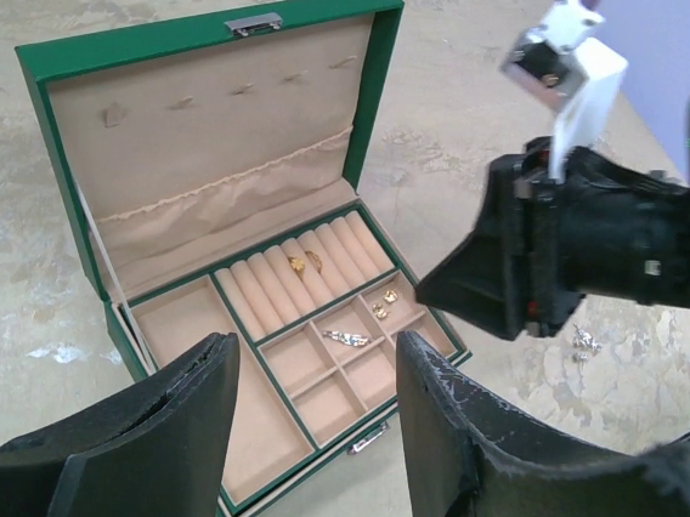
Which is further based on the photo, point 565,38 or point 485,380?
point 485,380

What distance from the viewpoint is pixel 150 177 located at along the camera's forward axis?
1.054ft

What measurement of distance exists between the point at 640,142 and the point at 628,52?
0.523 feet

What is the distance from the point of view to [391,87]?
2.074 ft

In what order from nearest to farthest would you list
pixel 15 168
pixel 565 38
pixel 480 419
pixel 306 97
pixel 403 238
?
pixel 480 419 → pixel 565 38 → pixel 306 97 → pixel 15 168 → pixel 403 238

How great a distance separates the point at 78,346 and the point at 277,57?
254mm

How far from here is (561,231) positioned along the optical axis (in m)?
0.254

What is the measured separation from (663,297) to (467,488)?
0.709ft

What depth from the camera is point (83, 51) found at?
24.6 cm

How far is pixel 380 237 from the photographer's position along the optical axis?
1.475 ft

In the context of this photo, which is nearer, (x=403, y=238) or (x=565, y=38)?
(x=565, y=38)

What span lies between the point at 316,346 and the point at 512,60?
24.2 cm

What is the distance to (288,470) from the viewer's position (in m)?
0.341

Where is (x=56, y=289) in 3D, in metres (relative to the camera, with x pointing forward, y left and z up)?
(0.398, 0.222, -0.024)

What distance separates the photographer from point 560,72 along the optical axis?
0.235m

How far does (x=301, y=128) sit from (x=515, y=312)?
20.4 centimetres

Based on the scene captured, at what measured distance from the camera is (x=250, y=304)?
0.388 meters

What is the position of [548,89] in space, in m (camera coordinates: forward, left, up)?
(0.242, -0.095, 0.079)

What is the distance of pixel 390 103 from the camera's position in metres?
0.620

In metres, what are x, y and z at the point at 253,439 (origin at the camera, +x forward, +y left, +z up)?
(0.357, 0.063, -0.124)

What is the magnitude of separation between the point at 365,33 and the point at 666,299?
24.7cm

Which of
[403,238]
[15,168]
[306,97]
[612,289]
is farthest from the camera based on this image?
[403,238]

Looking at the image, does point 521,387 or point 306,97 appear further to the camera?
point 521,387
